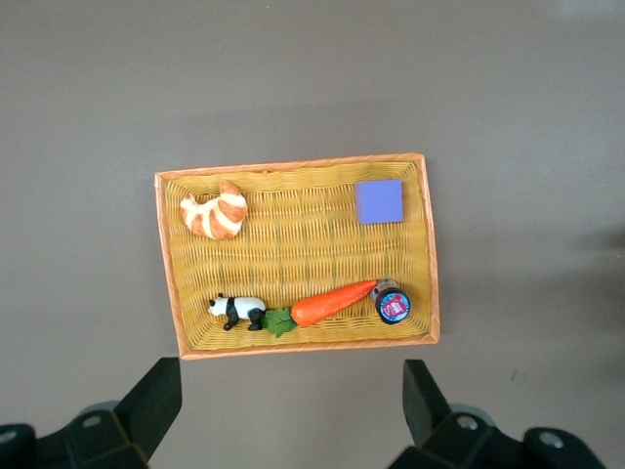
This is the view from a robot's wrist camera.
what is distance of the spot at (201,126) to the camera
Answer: About 23.8 inches from the camera.
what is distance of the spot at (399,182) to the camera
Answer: About 21.7 inches from the camera.
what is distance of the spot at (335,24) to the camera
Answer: About 23.3 inches from the camera.
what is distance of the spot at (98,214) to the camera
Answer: About 24.4 inches from the camera.
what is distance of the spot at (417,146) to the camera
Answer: About 23.9 inches from the camera.
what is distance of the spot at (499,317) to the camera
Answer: About 24.8 inches from the camera.
